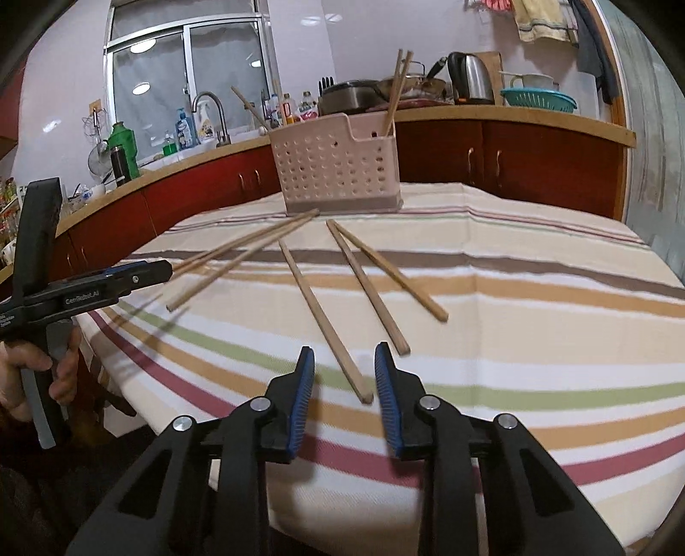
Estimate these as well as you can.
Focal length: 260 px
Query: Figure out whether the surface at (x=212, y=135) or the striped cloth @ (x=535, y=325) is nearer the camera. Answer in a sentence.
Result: Of the striped cloth @ (x=535, y=325) and the surface at (x=212, y=135), the lower depth value goes to the striped cloth @ (x=535, y=325).
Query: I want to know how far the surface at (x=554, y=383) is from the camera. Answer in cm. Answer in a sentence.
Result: The surface at (x=554, y=383) has a depth from the camera of 9.7 centimetres.
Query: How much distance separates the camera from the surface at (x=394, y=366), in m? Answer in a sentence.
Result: Looking through the camera, the surface at (x=394, y=366) is about 0.103 metres away.
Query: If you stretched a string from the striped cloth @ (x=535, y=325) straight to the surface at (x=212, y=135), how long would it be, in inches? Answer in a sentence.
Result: The surface at (x=212, y=135) lies at a distance from the striped cloth @ (x=535, y=325) of about 64.8 inches.
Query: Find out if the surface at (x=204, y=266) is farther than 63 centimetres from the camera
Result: No
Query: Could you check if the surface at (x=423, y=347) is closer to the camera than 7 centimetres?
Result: No
